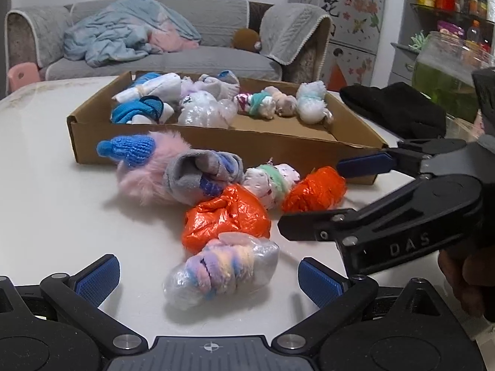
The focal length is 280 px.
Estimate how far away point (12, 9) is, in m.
1.278
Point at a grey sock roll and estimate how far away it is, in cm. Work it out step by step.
Pixel: (201, 174)
Opposite edges: (194, 149), (213, 197)
Size in the image = √((213 − 194)² + (197 − 149)²) = 52 px
Actual size ≈ 3.3 cm
Distance from the camera = focal length × actual size / size in the image = 280 × 3.3 / 52 = 17.8 cm
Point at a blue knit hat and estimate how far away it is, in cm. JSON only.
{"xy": [141, 163], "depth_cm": 19.4}
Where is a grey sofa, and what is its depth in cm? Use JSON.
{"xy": [174, 64], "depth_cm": 120.3}
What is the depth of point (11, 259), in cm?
15.8
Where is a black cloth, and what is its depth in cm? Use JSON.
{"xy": [394, 111], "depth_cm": 42.3}
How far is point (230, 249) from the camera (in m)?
0.146
